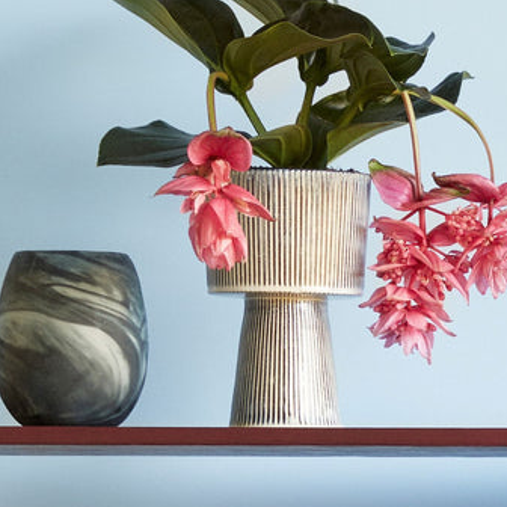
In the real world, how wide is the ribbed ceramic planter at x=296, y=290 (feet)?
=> 0.5 ft
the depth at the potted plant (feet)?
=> 6.0 ft
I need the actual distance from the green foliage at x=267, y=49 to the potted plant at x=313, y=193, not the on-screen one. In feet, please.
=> 0.5 ft
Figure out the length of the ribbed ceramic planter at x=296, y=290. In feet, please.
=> 0.8 ft
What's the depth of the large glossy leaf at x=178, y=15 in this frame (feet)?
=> 6.2 ft
